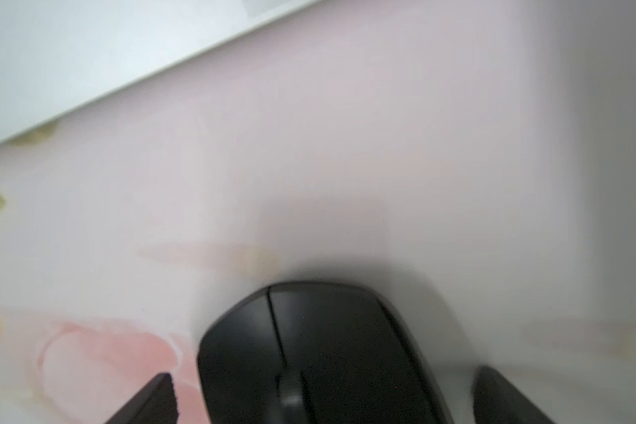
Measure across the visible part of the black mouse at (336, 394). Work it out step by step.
Physical size ≈ 5.5 cm
Edge pixels: (203, 394), (439, 394)
Size in the image = 439 - 203 = 236 px
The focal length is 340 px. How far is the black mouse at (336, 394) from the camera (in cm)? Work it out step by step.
Distance = focal length * physical size / size in the image = 340 * 5.5 / 236 = 7.9 cm
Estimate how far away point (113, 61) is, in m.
0.066
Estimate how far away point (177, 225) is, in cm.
8.7
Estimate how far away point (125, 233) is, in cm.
9.0
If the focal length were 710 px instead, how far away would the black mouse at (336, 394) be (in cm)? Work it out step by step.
Distance = focal length * physical size / size in the image = 710 * 5.5 / 236 = 16.5 cm
